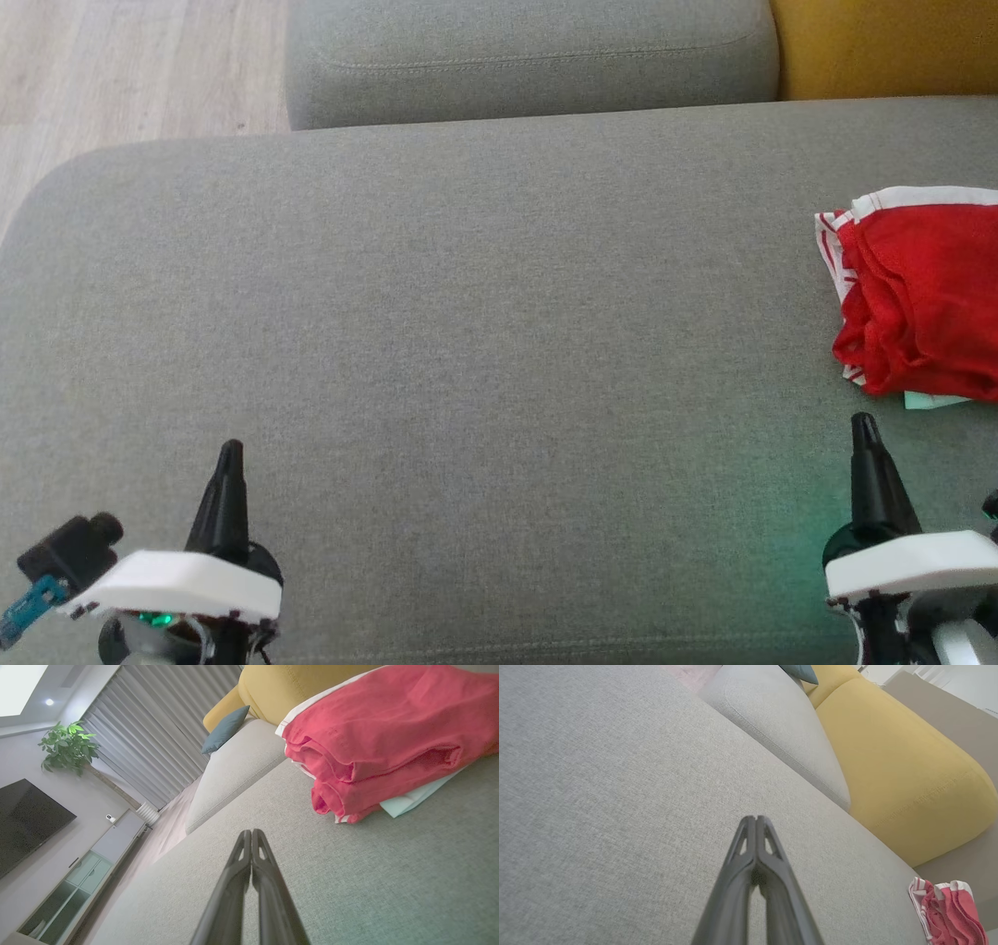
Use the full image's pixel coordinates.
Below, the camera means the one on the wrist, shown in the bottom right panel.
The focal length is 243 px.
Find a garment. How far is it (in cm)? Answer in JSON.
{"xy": [953, 925], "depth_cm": 38.0}
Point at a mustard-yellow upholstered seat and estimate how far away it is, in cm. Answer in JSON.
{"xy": [899, 772], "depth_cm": 77.9}
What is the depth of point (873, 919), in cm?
32.1
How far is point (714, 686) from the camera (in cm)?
68.2
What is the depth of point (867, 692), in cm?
125.2
